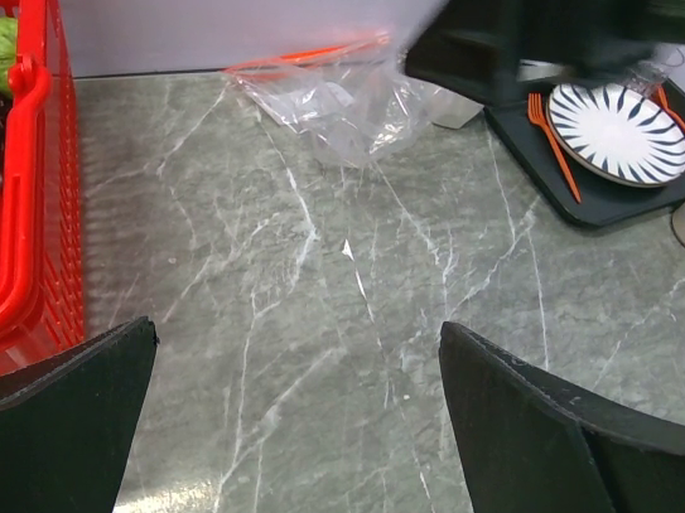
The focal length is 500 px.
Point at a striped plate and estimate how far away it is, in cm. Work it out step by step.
Pixel: (616, 131)
Edge pixels: (550, 94), (683, 172)
Size in the image = √((683 − 550)² + (172 − 94)²) = 154 px
Physical size ≈ 19.9 cm
Distance = focal length × physical size ÷ size in the image = 500 × 19.9 ÷ 154 = 64.6 cm
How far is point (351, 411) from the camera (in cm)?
43.0
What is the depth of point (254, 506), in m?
0.380
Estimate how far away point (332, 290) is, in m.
0.490
